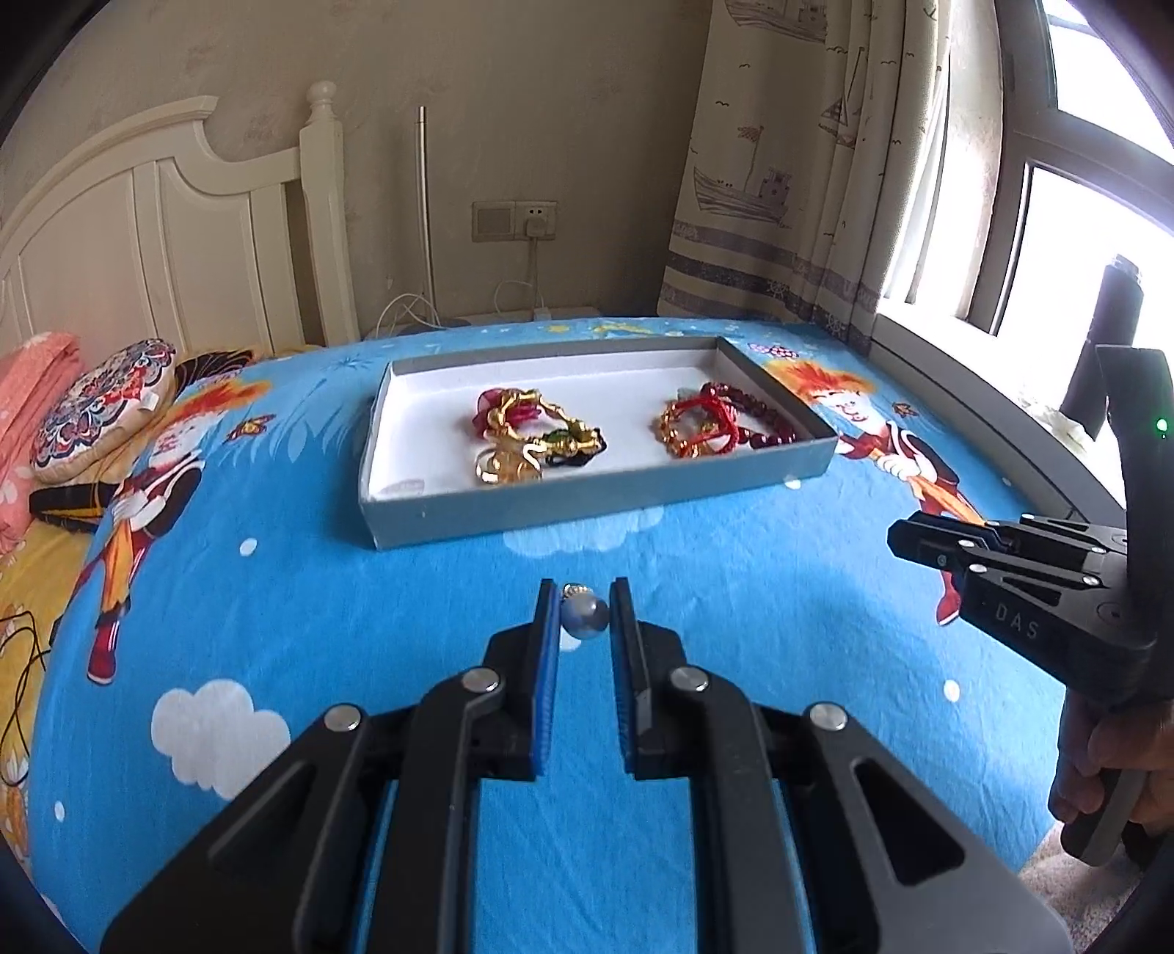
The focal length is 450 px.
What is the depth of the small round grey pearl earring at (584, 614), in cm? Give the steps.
Real size ~ 1.6 cm
Opposite edges: (584, 586), (584, 641)
Size in the image = 641 - 586 = 55 px
Depth = focal length * real size / size in the image = 450 * 1.6 / 55 = 13.1 cm
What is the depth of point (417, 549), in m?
0.223
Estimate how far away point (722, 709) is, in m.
0.070
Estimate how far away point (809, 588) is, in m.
0.214
